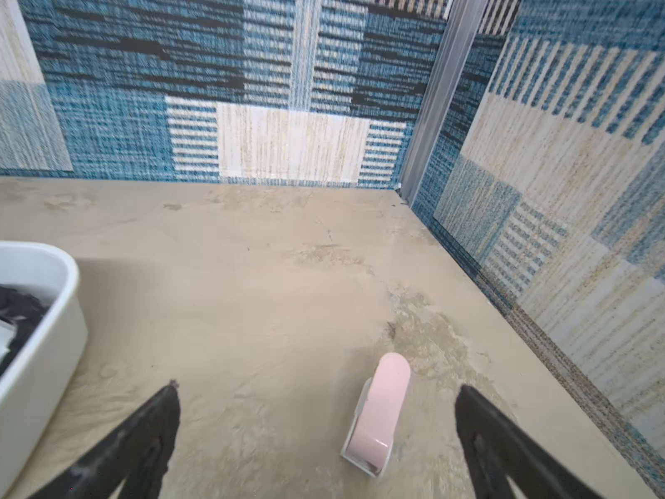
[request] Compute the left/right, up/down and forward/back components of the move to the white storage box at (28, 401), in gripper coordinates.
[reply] 15.5 cm left, 4.7 cm down and 3.5 cm forward
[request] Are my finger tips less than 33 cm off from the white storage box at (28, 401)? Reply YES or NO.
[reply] YES
